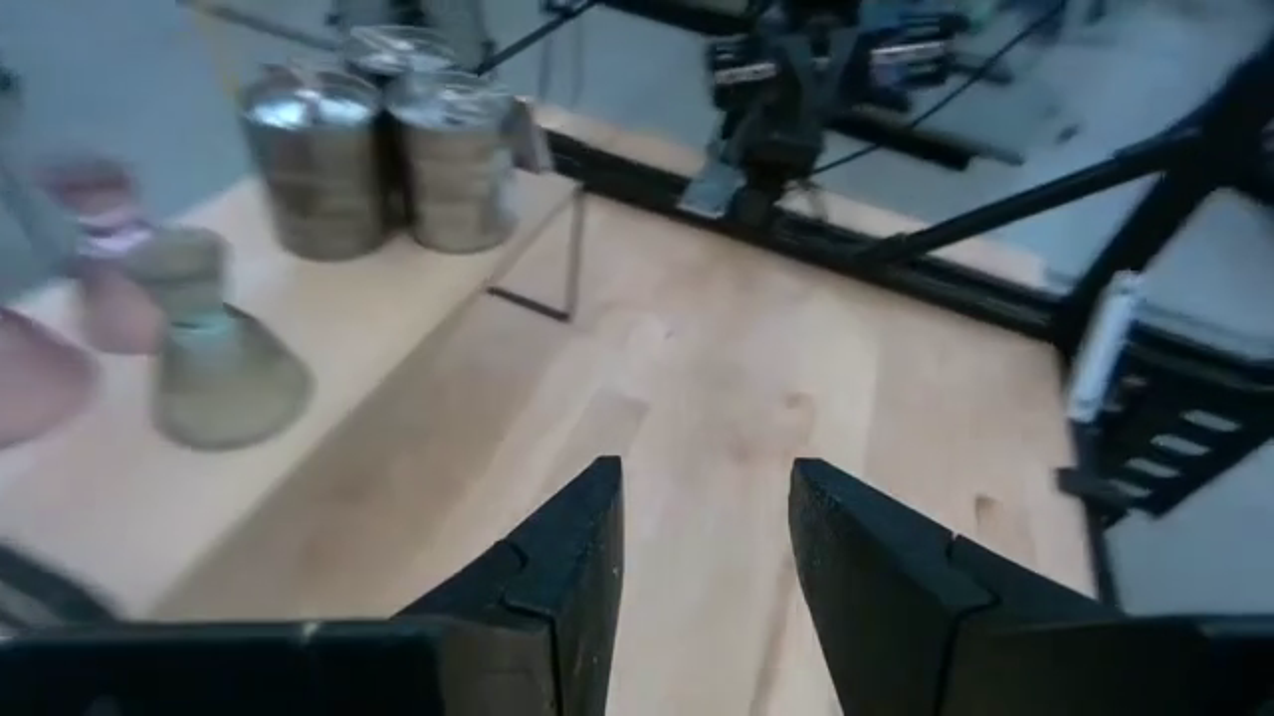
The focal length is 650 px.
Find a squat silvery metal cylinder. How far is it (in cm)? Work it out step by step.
Location: (307, 120)
Edges: (309, 80), (320, 259)
Span in the image = √((320 - 309)² + (259 - 80)²) = 179 px
True span ≈ 10.7 cm
Depth = focal length · true span / span in the image = 650 · 10.7 / 179 = 38.9 cm
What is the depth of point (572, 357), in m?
0.593
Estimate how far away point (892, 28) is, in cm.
48.1
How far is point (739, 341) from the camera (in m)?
0.643
